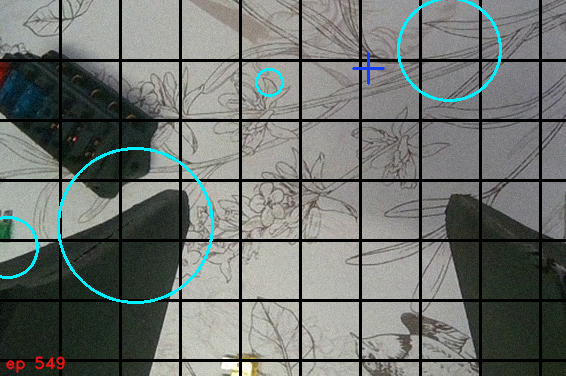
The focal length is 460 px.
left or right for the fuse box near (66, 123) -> left
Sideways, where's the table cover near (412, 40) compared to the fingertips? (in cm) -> right: 5.0
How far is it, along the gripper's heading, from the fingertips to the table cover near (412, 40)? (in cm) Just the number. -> 10.4
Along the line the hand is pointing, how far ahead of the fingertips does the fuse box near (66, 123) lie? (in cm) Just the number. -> 8.4
